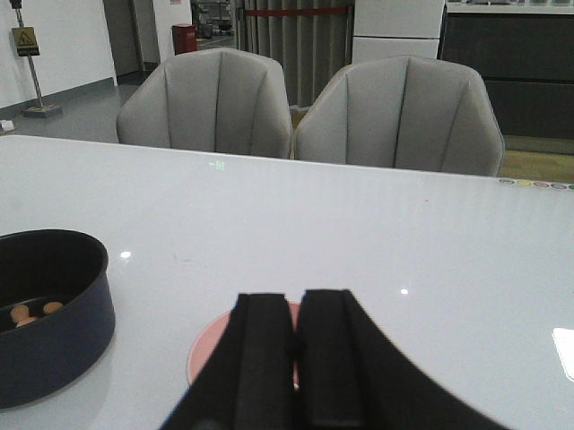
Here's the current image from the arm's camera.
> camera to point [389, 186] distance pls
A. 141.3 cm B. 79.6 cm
B
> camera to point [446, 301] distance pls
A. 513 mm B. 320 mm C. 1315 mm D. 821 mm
A
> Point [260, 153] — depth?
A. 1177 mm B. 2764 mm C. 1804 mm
A
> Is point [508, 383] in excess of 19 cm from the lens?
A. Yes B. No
A
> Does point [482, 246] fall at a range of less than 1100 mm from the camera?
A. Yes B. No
A
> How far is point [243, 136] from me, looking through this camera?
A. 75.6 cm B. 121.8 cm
B
